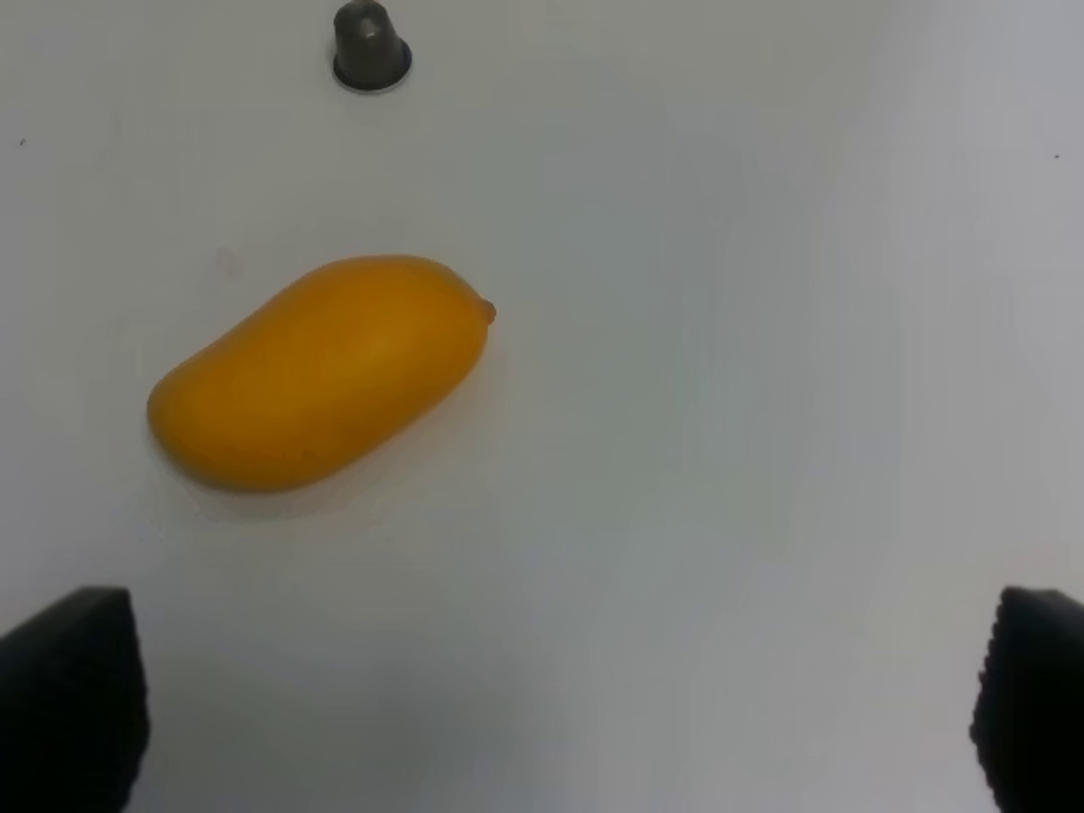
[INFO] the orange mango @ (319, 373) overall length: 4.6 inches.
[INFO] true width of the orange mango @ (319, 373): 2.5 inches.
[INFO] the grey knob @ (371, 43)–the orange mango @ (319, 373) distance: 7.0 inches.
